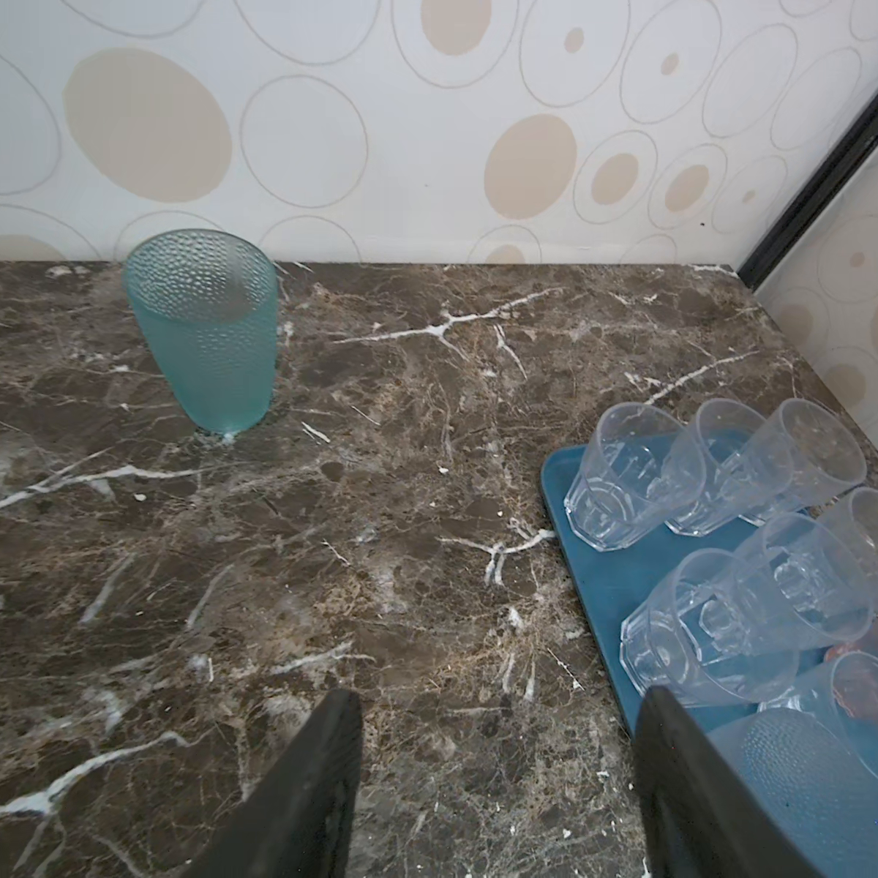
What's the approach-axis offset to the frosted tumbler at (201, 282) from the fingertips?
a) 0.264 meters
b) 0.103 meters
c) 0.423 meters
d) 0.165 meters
a) 0.264 meters
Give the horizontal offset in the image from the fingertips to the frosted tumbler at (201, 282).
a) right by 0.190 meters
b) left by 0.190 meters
b) left by 0.190 meters
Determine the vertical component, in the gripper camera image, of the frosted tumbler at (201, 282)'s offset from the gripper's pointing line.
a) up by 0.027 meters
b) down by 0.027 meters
a) up by 0.027 meters
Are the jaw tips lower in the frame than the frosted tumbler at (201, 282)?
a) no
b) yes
b) yes
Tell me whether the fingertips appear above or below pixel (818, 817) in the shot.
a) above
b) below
a) above
